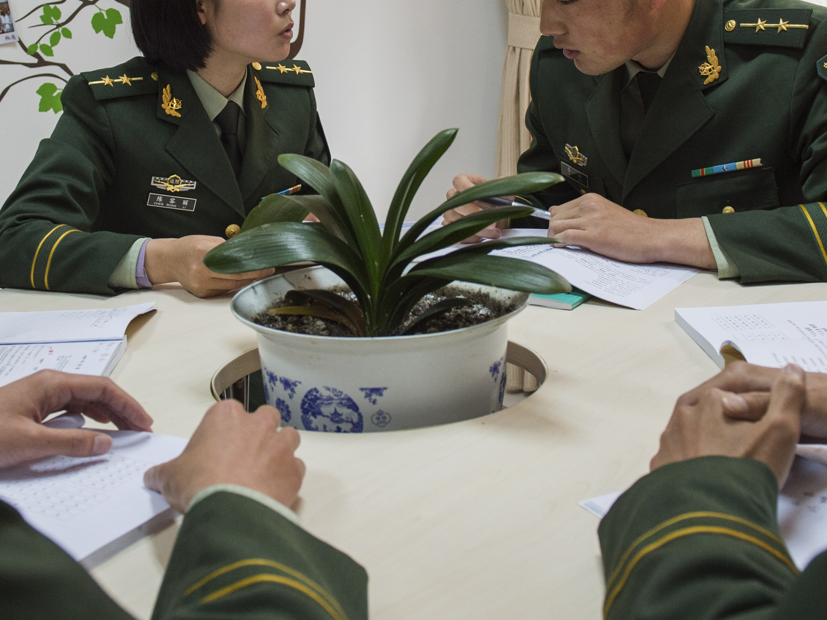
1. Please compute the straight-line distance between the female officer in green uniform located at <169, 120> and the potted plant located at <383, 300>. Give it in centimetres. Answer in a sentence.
Between the female officer in green uniform located at <169, 120> and the potted plant located at <383, 300>, the distance is 87.1 centimetres.
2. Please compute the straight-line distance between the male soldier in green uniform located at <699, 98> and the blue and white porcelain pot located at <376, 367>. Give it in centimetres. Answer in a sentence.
Between the male soldier in green uniform located at <699, 98> and the blue and white porcelain pot located at <376, 367>, the distance is 92.1 centimetres.
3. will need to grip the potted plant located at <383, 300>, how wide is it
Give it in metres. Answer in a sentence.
Side to side, the width of the potted plant located at <383, 300> is about 0.304 metres.
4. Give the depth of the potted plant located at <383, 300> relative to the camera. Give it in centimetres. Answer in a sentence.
The depth of the potted plant located at <383, 300> is 122.0 centimetres.
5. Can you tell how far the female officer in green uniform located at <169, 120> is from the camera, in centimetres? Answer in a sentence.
The distance from the camera to the female officer in green uniform located at <169, 120> is 200.5 centimetres.
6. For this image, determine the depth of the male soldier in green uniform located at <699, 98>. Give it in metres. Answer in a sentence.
The distance from the camera to the male soldier in green uniform located at <699, 98> is 1.894 metres.
